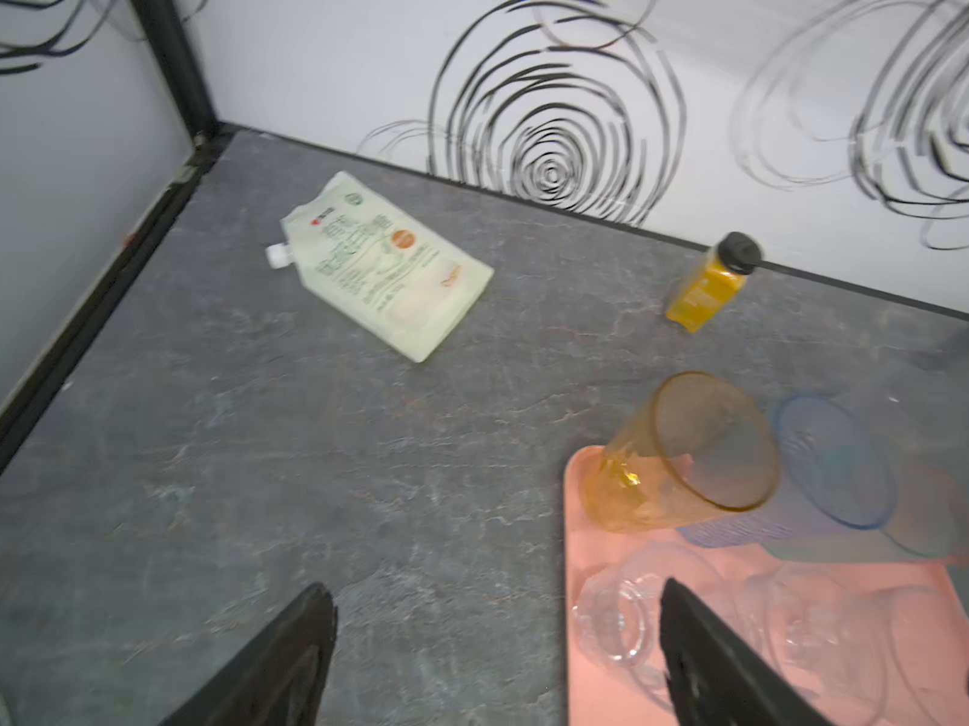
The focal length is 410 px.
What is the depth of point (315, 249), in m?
0.403
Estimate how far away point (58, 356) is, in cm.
36.7
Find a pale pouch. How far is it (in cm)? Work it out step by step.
Position in the image: (382, 268)
Edges: (296, 208), (460, 320)
Size in pixels = sqrt((460 - 296)^2 + (320 - 208)^2) = 199 px
Physical size ≈ 20.8 cm
Distance = focal length * physical size / size in pixels = 410 * 20.8 / 199 = 42.9 cm
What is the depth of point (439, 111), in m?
0.491
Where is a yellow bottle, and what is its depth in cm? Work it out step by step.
Position in the image: (725, 268)
Edges: (696, 268), (732, 296)
Size in pixels = sqrt((732 - 696)^2 + (296 - 268)^2) = 46 px
Physical size ≈ 4.5 cm
Distance = focal length * physical size / size in pixels = 410 * 4.5 / 46 = 40.1 cm
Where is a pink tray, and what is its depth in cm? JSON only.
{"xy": [604, 702], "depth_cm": 28.9}
